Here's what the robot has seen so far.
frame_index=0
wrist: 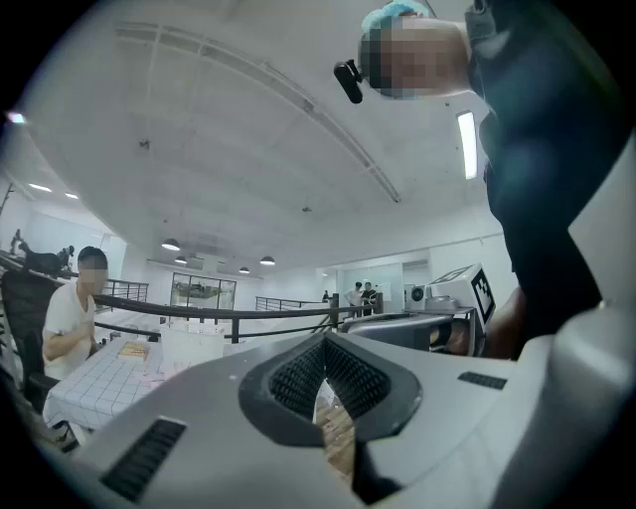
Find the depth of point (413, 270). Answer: 4.88 metres
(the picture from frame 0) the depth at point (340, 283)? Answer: 5.88 metres
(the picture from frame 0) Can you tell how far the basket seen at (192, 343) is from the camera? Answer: 0.72 metres
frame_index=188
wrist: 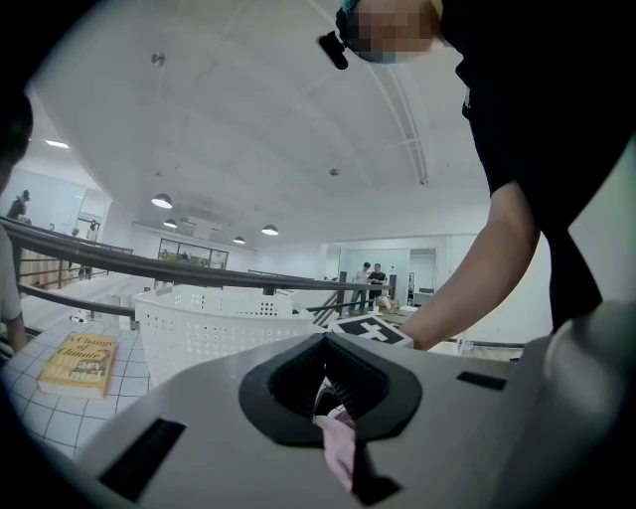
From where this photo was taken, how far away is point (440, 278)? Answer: 3.83 metres
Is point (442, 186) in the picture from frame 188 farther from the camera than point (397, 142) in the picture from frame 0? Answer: yep
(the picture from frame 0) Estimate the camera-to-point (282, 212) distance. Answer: 4.33 metres
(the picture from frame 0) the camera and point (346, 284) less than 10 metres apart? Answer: yep
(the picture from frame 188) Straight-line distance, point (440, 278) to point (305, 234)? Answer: 4.57 metres
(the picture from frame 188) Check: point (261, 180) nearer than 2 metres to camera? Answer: nope
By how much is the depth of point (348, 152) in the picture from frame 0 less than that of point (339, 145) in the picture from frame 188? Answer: 0.44 metres
